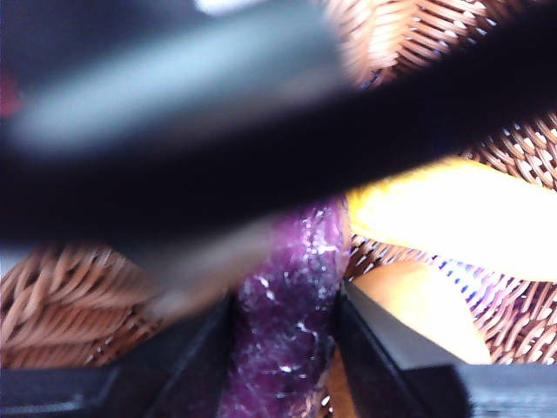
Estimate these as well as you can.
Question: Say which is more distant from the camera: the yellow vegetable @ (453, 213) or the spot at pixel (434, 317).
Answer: The yellow vegetable @ (453, 213).

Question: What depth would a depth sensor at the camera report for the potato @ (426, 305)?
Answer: 0.162 metres.

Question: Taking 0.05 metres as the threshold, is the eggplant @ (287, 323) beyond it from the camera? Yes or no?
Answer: Yes.

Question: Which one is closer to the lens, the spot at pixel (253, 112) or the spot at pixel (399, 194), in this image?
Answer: The spot at pixel (253, 112).

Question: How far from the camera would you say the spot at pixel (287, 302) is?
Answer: 0.102 metres.

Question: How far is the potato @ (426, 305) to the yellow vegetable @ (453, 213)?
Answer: 0.053 metres.

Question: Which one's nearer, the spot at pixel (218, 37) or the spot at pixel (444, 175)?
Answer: The spot at pixel (218, 37).

